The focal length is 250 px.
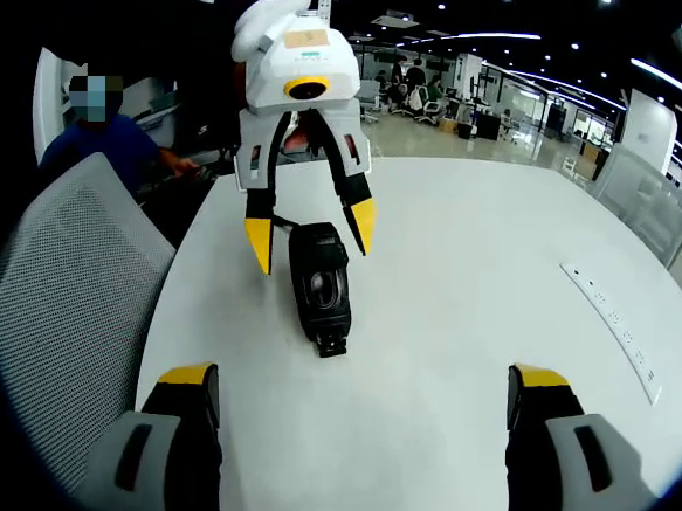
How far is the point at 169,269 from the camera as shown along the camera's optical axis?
12.05 inches

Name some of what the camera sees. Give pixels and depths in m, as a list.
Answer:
- tape measure (319, 273): 0.185 m

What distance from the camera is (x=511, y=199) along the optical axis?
43.7cm

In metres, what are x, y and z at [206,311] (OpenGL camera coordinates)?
(-0.148, -0.061, -0.239)

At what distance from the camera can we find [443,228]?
34.7 cm

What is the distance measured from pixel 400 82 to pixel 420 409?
600.9 centimetres

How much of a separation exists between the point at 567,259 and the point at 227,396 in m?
0.506

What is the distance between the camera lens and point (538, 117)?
3.706 meters

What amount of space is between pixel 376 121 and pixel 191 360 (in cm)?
493.4

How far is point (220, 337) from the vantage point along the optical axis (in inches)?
8.50

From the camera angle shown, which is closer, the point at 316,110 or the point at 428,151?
the point at 316,110

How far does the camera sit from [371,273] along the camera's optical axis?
281 mm

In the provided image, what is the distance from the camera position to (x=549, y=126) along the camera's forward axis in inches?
143.15

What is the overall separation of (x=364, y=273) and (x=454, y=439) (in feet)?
0.649

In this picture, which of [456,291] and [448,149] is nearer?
[456,291]

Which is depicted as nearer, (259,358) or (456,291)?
(259,358)

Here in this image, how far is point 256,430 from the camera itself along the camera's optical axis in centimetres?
15.1

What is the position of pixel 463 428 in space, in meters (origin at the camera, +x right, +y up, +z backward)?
(0.095, -0.139, -0.144)
